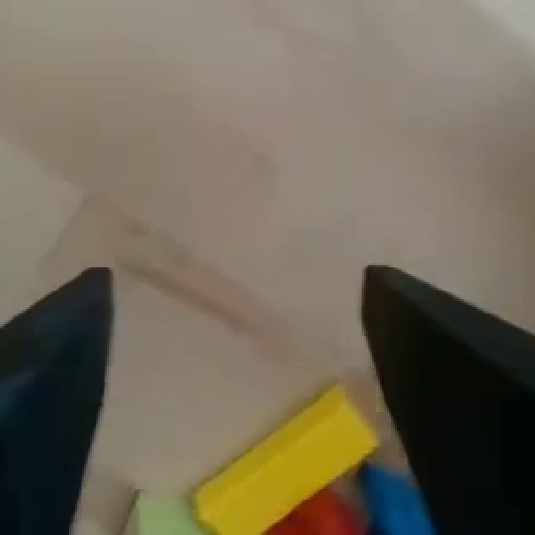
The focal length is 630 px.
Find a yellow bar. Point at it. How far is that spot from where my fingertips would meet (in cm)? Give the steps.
Where the fingertips would meet: pixel (250, 296), depth ≈ 10.9 cm
Yellow bar: pixel (321, 441), depth ≈ 25.1 cm
Ahead = object depth − fingertip depth = 25.1 − 10.9 = 14.2 cm
Right of the fingertips ≈ 4.2 cm
Down from the fingertips ≈ 8.3 cm
Total distance = √(ahead² + right² + down²) = √(14.2² + 4.2² + 8.3²) = 17.0 cm
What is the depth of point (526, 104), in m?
0.242
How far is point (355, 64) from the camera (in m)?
0.233
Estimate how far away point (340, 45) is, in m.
0.230
